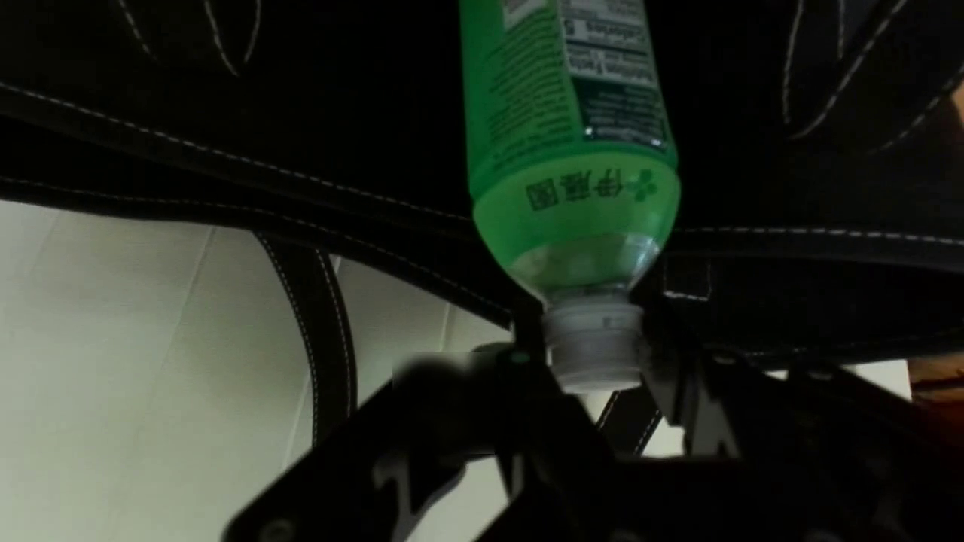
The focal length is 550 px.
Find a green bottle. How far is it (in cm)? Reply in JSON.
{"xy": [576, 172], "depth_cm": 14.4}
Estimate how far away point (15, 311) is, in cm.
30.0
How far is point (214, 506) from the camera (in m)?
0.31
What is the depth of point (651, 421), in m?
0.37
